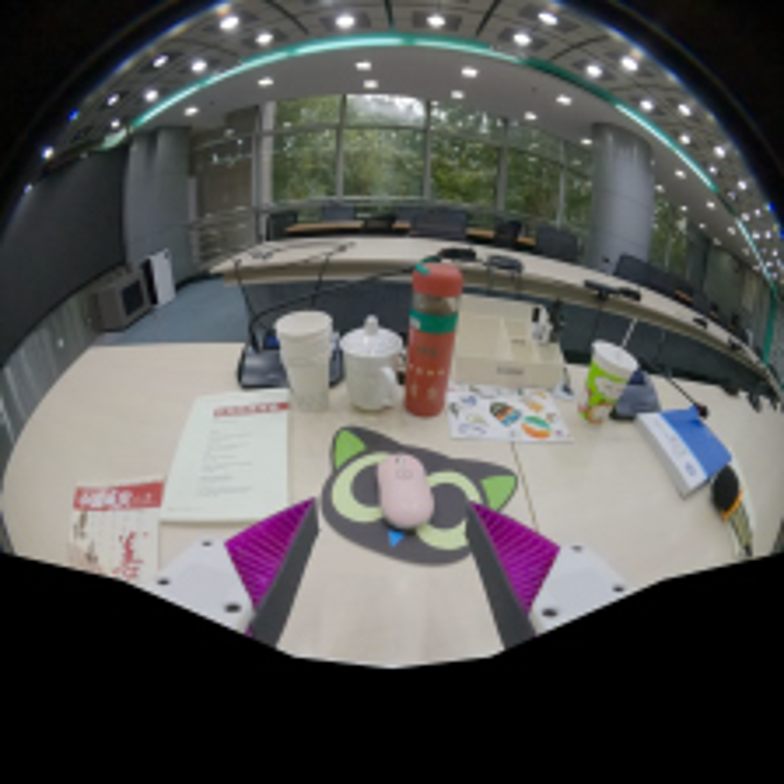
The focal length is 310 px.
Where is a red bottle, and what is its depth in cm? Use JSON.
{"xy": [435, 288], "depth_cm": 36.1}
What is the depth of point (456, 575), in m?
0.265
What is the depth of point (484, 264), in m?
1.406
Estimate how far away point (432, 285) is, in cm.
36.0
